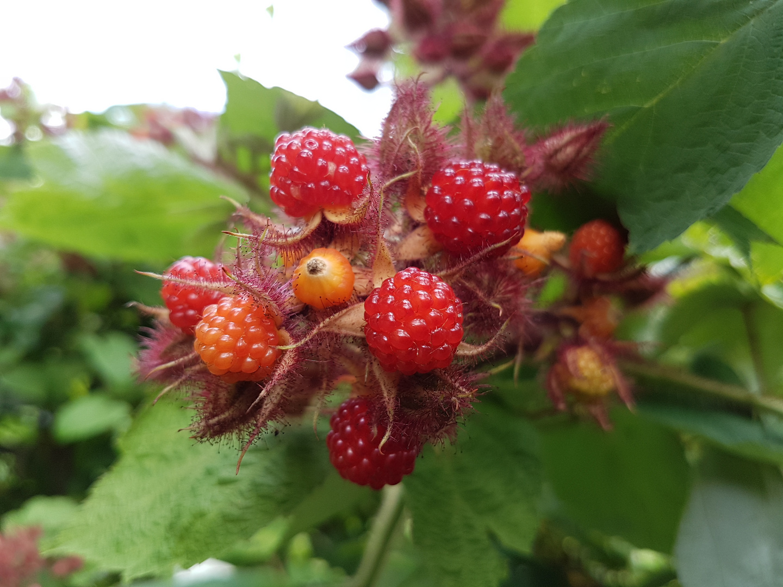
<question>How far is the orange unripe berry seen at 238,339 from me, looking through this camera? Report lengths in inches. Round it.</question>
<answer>Maybe 3 in.</answer>
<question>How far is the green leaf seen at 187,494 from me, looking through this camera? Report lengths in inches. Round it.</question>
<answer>Maybe 5 in.</answer>
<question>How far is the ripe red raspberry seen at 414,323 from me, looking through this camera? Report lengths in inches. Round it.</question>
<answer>Maybe 3 in.</answer>
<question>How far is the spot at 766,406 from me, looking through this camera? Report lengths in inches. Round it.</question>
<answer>Maybe 5 in.</answer>
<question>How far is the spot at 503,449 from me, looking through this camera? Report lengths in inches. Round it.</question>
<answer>Maybe 5 in.</answer>
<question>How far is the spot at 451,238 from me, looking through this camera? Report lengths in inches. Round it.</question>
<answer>Maybe 4 in.</answer>
